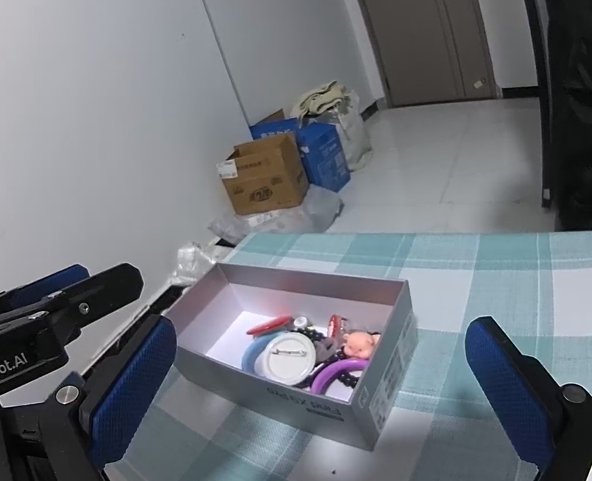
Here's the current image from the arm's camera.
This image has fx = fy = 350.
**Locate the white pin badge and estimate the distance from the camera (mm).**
(284,359), 243 mm

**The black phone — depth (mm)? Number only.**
black phone not visible

